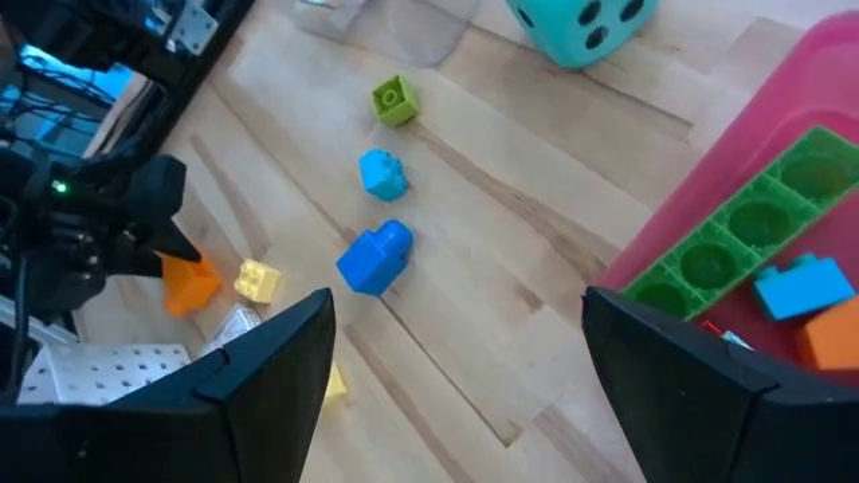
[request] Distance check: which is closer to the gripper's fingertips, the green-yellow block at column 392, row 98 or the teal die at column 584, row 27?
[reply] The teal die.
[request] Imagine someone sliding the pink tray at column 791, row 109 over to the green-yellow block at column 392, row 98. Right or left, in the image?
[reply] Left.
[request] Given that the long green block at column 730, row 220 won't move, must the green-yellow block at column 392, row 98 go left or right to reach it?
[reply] Right.
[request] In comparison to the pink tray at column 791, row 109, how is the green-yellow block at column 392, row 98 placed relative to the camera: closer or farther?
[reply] Farther.
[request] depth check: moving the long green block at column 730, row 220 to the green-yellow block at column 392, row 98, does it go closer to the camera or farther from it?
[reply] Farther.
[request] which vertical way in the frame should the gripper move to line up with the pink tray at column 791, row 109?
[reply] Up.
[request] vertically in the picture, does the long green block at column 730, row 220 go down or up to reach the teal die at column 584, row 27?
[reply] Up.
